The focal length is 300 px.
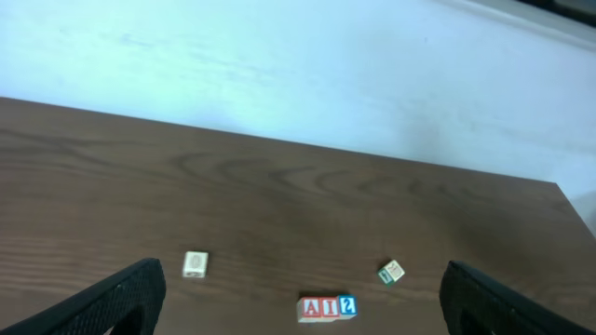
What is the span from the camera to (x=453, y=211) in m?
0.724

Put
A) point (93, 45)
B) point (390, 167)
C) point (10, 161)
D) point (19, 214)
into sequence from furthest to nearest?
point (390, 167), point (93, 45), point (10, 161), point (19, 214)

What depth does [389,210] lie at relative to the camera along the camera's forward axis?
2.194 ft

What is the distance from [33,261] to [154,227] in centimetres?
15.9

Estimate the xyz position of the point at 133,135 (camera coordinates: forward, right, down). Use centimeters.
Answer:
(60.1, -33.3, -6.5)

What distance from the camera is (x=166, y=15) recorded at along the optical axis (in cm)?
52.1

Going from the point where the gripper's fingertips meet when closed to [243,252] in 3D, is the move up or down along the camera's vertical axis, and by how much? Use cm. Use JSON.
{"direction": "down", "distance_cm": 11.2}

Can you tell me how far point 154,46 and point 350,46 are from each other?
1.209 ft

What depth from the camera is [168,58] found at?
1.882 feet

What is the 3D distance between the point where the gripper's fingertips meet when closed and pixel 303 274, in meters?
0.454

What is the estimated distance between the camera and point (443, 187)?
0.766 meters

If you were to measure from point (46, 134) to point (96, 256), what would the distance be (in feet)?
0.883

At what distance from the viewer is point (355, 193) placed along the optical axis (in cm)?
67.1

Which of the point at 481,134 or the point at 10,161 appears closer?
the point at 10,161

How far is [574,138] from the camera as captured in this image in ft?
2.625

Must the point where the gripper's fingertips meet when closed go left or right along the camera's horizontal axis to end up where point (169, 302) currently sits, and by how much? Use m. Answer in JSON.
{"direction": "left", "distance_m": 0.190}

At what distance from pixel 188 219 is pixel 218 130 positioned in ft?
0.746

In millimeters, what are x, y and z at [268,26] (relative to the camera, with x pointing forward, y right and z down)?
(545, -57, -256)

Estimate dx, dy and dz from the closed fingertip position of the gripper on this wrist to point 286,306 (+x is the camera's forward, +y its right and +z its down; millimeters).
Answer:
(388, -21, 189)

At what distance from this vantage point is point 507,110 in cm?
71.5

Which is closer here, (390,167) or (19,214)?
(19,214)

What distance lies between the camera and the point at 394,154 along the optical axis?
798 mm

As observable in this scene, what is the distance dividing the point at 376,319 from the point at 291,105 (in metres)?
0.451

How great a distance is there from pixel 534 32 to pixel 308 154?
50.7 cm

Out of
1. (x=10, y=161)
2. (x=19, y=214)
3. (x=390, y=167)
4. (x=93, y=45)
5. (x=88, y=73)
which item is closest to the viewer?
(x=19, y=214)

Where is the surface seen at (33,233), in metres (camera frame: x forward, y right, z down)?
(0.445, -0.396, 0.097)

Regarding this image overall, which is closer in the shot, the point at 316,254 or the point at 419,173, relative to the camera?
the point at 316,254
